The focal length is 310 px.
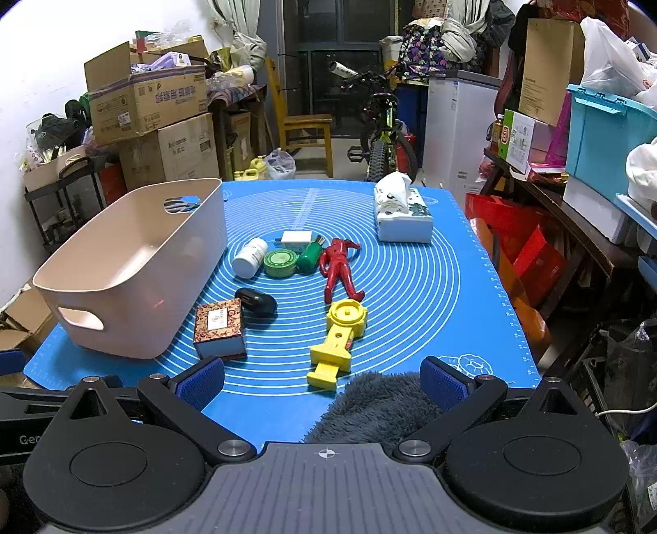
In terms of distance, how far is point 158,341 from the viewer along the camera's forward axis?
300mm

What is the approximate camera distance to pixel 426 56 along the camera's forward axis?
61.87 inches

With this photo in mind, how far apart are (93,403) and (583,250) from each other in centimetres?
88.0

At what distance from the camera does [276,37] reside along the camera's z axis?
68.80 inches

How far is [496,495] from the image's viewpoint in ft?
0.129

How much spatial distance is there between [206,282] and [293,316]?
0.154m

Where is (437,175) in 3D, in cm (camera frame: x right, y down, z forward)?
(62.7, -67.5, 165.3)

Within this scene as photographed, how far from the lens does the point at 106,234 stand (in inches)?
15.71

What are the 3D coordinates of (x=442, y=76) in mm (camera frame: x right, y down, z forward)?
(614, -1170, 1307)

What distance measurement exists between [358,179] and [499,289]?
182.2 cm

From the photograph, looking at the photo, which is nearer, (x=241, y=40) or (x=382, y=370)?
(x=382, y=370)

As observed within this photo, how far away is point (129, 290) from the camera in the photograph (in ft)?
0.801

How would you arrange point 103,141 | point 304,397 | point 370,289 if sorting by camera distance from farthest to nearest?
1. point 103,141
2. point 370,289
3. point 304,397

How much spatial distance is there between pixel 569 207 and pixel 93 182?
1645mm

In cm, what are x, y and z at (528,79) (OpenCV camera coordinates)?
(74.1, -78.9, 77.0)

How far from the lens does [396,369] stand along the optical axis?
12.02 inches

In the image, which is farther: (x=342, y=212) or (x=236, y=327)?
(x=342, y=212)

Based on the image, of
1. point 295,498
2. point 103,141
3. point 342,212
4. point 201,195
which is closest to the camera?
point 295,498

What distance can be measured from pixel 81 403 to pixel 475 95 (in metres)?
1.649

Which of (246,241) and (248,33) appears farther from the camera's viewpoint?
(248,33)

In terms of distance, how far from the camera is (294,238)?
0.474 meters

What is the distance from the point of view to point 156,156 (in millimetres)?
924

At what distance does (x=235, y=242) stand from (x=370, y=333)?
0.301 m
